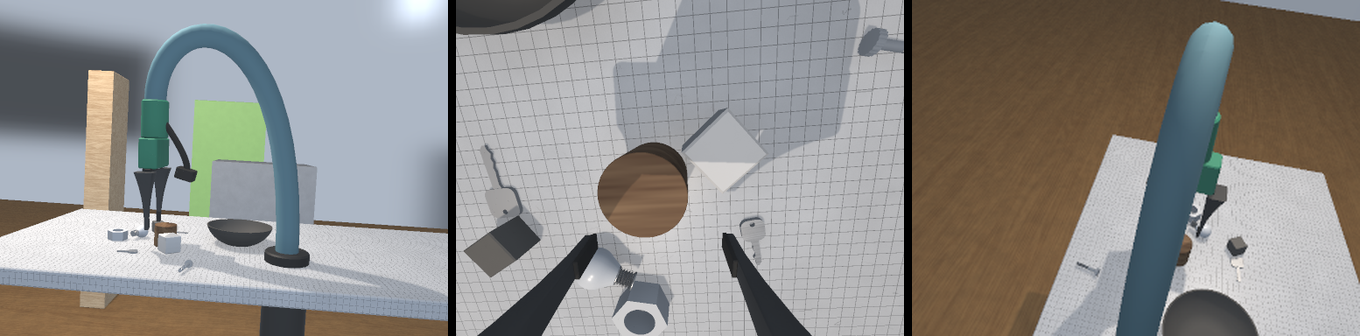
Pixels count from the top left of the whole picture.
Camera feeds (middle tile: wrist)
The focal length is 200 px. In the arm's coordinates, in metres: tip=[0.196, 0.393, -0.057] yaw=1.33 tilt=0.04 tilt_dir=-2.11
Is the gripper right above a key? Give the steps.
Key: at (754, 234)
Where the gripper would land: (666, 208)
Offset right in the image: about 0.069 m
Offset up in the image: about -0.020 m
Image right, in the arm's axes = (cos(yaw), sin(yaw)) = (cos(1.33), sin(1.33)) = (0.238, 0.971)
Image up, in the arm's axes = (-sin(yaw), cos(yaw)) = (-0.971, 0.238)
Move = offset right * image right + offset up * image up = 0.069 * (0.238, 0.971) + (-0.020) * (-0.971, 0.238) = (0.036, 0.062) m
Target = tip + move = (0.196, 0.393) + (0.036, 0.062) = (0.232, 0.455) m
Length of the move = sqrt(0.036^2 + 0.062^2) = 0.072 m
Lined up (within 0.02 m)? 0.072 >= 0.02, so no
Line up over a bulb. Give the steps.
Bulb: at (605, 272)
Where the gripper would land: (666, 208)
Offset right in the image: about -0.042 m
Offset up in the image: about -0.040 m
Image right, in the arm's axes = (cos(yaw), sin(yaw)) = (cos(1.33), sin(1.33)) = (0.238, 0.971)
Image up, in the arm's axes = (-sin(yaw), cos(yaw)) = (-0.971, 0.238)
Move = offset right * image right + offset up * image up = -0.042 * (0.238, 0.971) + (-0.040) * (-0.971, 0.238) = (0.029, -0.050) m
Target = tip + move = (0.196, 0.393) + (0.029, -0.050) = (0.225, 0.343) m
Length of the move = sqrt(0.029^2 + (-0.050)^2) = 0.058 m
Lined up already (within 0.02 m)? 0.058 >= 0.02, so no
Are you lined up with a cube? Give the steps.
Cube: at (724, 149)
Where the gripper would land: (666, 208)
Offset right in the image: about 0.036 m
Offset up in the image: about 0.051 m
Image right, in the arm's axes = (cos(yaw), sin(yaw)) = (cos(1.33), sin(1.33)) = (0.238, 0.971)
Image up, in the arm's axes = (-sin(yaw), cos(yaw)) = (-0.971, 0.238)
Move = offset right * image right + offset up * image up = 0.036 * (0.238, 0.971) + 0.051 * (-0.971, 0.238) = (-0.041, 0.047) m
Target = tip + move = (0.196, 0.393) + (-0.041, 0.047) = (0.155, 0.440) m
Length of the move = sqrt((-0.041)^2 + 0.047^2) = 0.062 m
Lined up (within 0.02 m)? 0.062 >= 0.02, so no
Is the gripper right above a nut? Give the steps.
Nut: at (640, 319)
Where the gripper would land: (666, 208)
Offset right in the image: about -0.023 m
Offset up in the image: about -0.100 m
Image right, in the arm's axes = (cos(yaw), sin(yaw)) = (cos(1.33), sin(1.33)) = (0.238, 0.971)
Image up, in the arm's axes = (-sin(yaw), cos(yaw)) = (-0.971, 0.238)
Move = offset right * image right + offset up * image up = -0.023 * (0.238, 0.971) + (-0.100) * (-0.971, 0.238) = (0.092, -0.046) m
Target = tip + move = (0.196, 0.393) + (0.092, -0.046) = (0.288, 0.347) m
Length of the move = sqrt(0.092^2 + (-0.046)^2) = 0.103 m
Lined up (within 0.02 m)? 0.103 >= 0.02, so no
